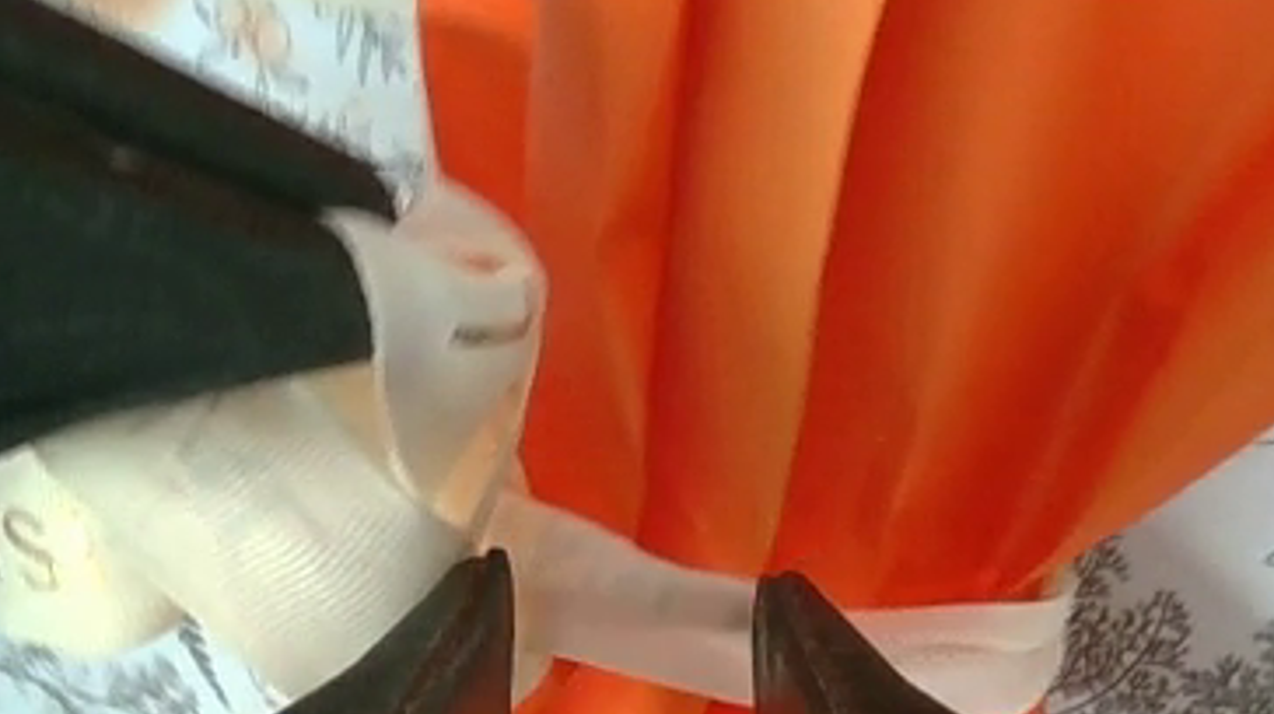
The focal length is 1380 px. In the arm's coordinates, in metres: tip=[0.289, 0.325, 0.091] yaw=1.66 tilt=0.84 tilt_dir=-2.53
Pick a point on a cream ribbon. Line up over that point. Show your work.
Cream ribbon: at (281, 512)
Going straight down, the gripper lands at: (657, 580)
Gap right in the picture: about -0.018 m
Gap up in the picture: about 0.014 m
Picture right, in the arm's axes = (cos(yaw), sin(yaw)) = (cos(1.66), sin(1.66)) = (-0.089, 0.996)
Picture up, in the arm's axes = (-sin(yaw), cos(yaw)) = (-0.996, -0.089)
Move = gap right * picture right + gap up * picture up = -0.018 * (-0.089, 0.996) + 0.014 * (-0.996, -0.089) = (-0.012, -0.019) m
New position = tip + move = (0.289, 0.325) + (-0.012, -0.019) = (0.277, 0.306) m
Distance to move = sqrt((-0.012)^2 + (-0.019)^2) = 0.022 m
Lined up already (within 0.02 m)? 0.022 >= 0.02, so no
